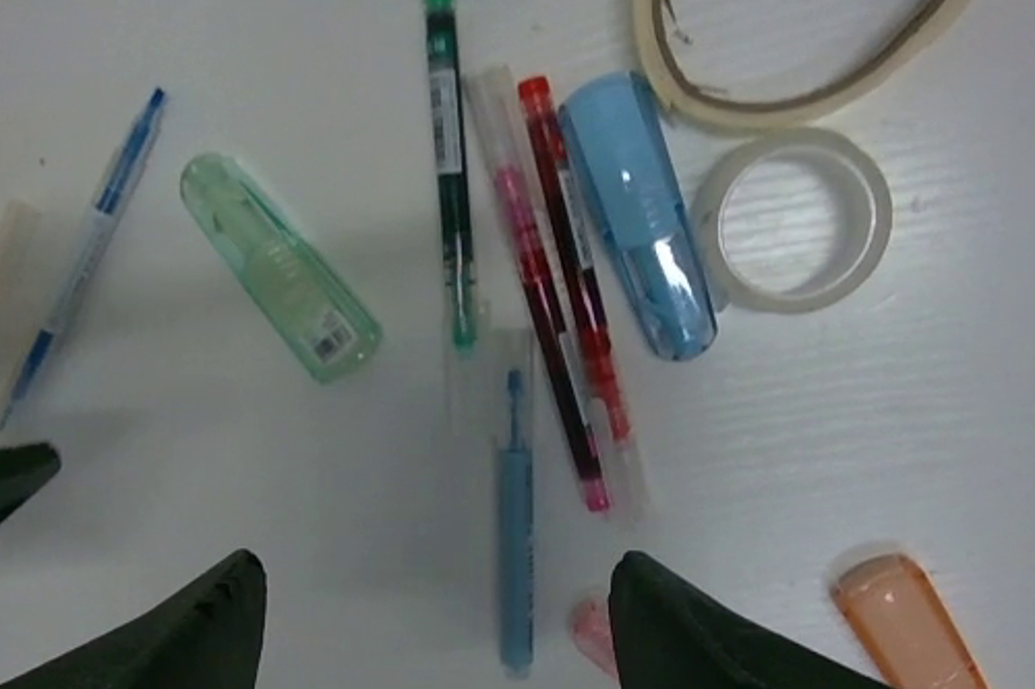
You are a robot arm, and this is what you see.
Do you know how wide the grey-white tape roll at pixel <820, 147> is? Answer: 2.0 inches
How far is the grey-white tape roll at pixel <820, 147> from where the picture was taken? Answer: 8.9 inches
